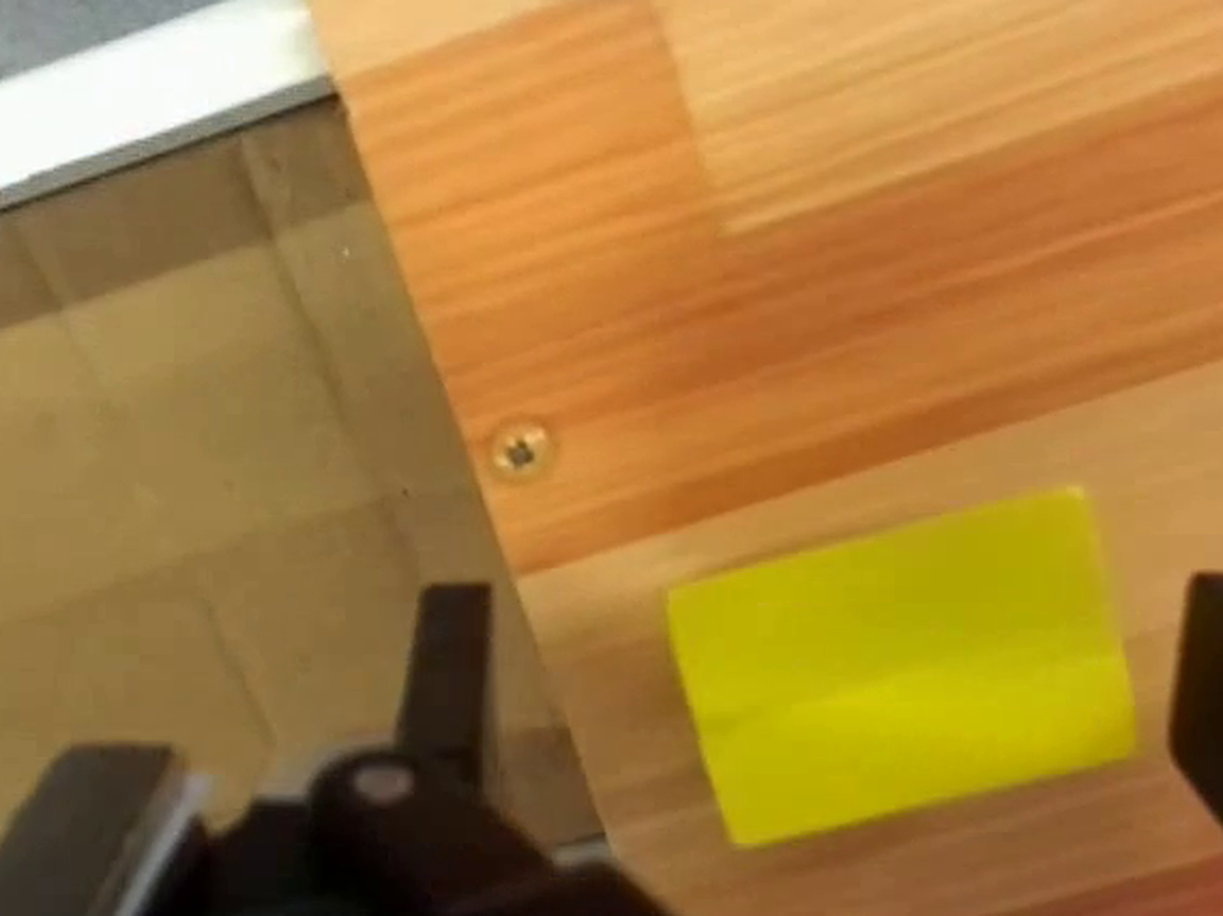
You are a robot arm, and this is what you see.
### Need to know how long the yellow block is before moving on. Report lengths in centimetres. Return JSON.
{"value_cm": 5.3}

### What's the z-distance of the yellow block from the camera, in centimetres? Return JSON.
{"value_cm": 19.3}

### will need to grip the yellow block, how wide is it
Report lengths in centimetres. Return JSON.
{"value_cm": 3.6}

